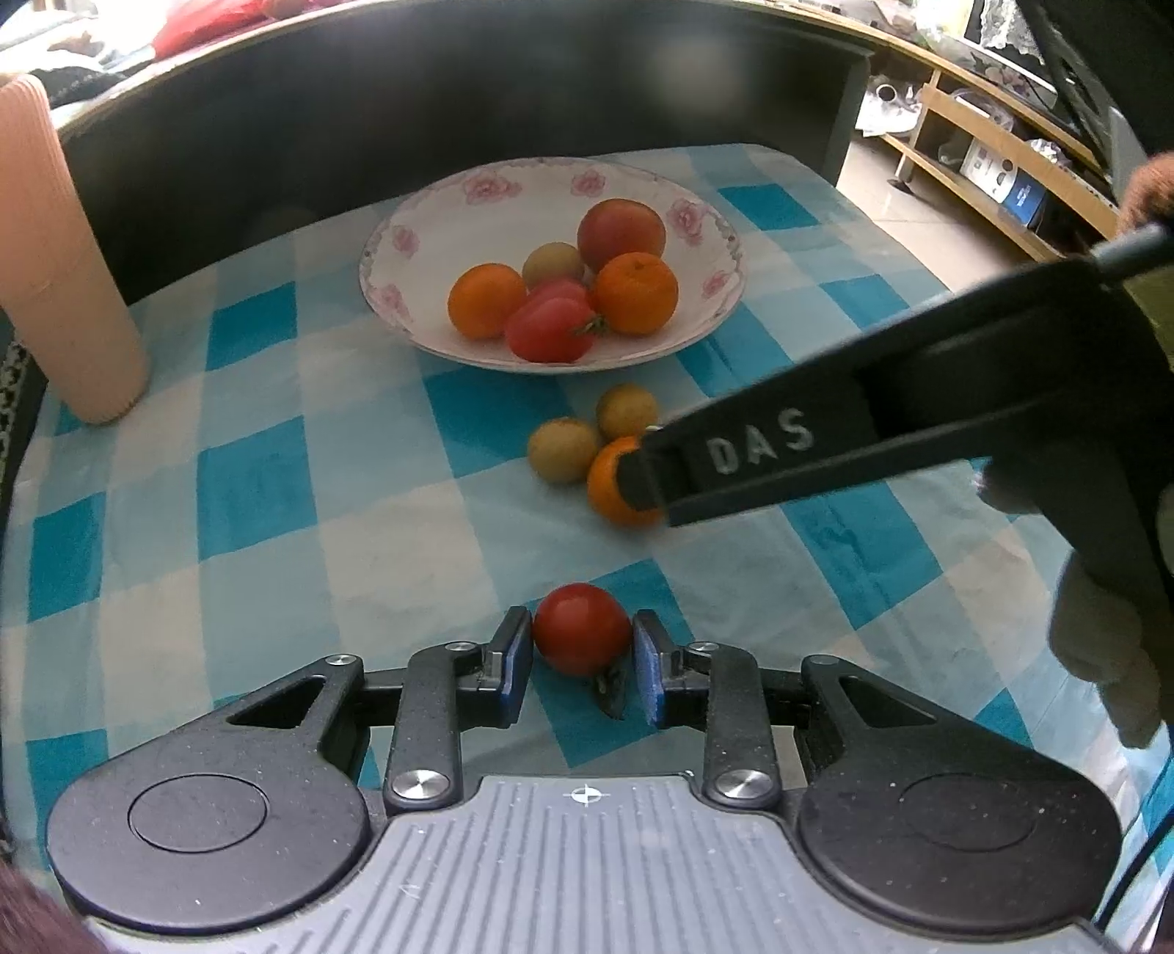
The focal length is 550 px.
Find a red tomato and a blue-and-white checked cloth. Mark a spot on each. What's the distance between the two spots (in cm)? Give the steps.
Red tomato: at (579, 627), depth ≈ 14.1 cm
Blue-and-white checked cloth: at (243, 505), depth ≈ 19.2 cm
Difference across the image ≈ 14.0 cm
Depth difference = 19.2 − 14.1 = 5.1 cm
Total distance = √(difference across the image² + depth difference²) = √(14.0² + 5.1²) = 14.9 cm
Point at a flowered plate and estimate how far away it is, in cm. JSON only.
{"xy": [411, 242], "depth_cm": 25.5}
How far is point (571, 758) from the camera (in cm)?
15.4
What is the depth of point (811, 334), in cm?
26.0
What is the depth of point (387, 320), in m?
0.201
